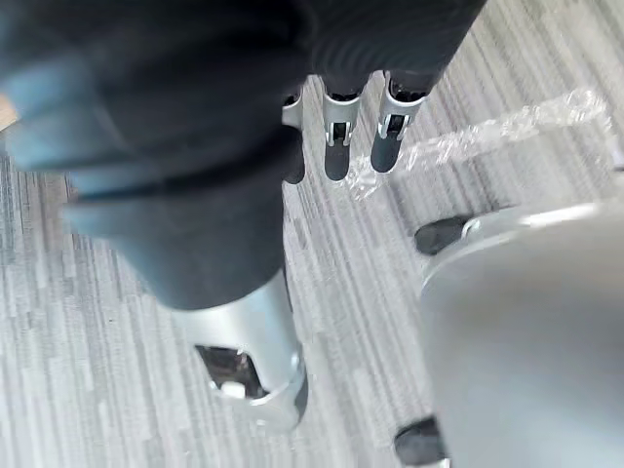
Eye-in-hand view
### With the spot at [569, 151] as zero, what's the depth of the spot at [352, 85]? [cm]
-38.4 centimetres.

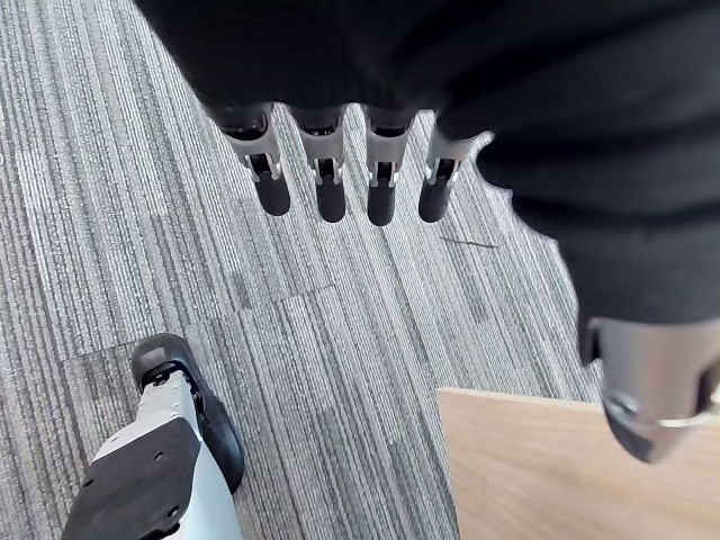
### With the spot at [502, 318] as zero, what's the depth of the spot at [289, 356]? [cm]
-11.9 centimetres.

